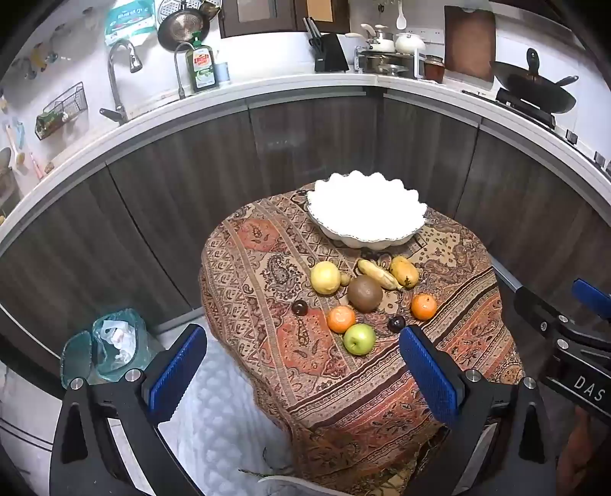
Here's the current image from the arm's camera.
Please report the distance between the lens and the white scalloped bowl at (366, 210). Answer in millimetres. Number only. 587
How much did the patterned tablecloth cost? Can't tell from the photo.
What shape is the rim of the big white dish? The rim is round with a wavy, scalloped edge.
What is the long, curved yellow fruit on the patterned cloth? Banana
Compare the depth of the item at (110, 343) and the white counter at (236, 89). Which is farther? item at (110, 343)
